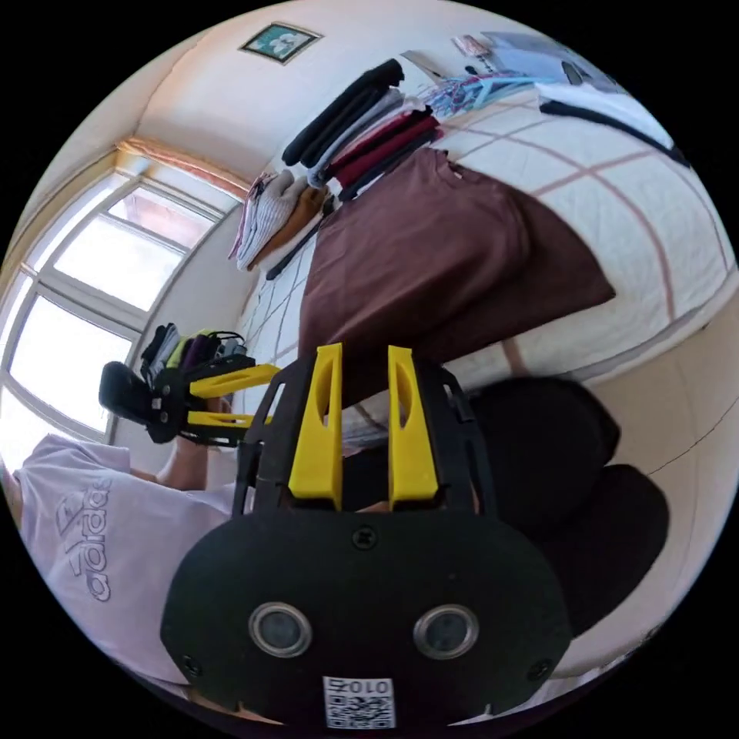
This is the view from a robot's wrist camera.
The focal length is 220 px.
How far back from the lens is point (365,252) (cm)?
Point (365,252) has a depth from the camera of 34cm.
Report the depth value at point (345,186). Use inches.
The estimated depth of point (345,186) from the camera is 23in.
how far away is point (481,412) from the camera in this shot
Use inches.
The distance between the lens and point (481,412) is 9in.
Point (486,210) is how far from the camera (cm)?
The distance between the lens and point (486,210) is 19cm.
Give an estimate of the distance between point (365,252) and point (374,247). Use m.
A straight line from point (365,252) to point (374,247) would be 0.02m long.
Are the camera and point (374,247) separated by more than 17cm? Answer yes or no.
Yes
